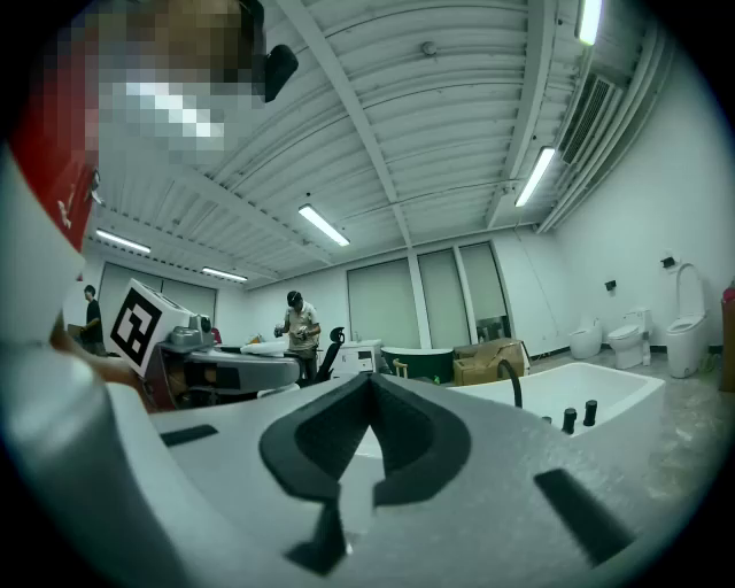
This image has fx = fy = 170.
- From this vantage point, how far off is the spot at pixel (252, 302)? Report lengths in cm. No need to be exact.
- 530 cm
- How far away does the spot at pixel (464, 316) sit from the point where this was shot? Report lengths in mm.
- 3201 mm
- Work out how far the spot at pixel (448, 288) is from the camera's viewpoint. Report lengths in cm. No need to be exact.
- 342 cm
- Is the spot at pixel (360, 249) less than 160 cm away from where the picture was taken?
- No
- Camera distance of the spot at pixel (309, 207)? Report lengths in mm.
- 2038 mm
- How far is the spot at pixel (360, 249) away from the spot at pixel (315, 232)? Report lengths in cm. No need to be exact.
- 119 cm
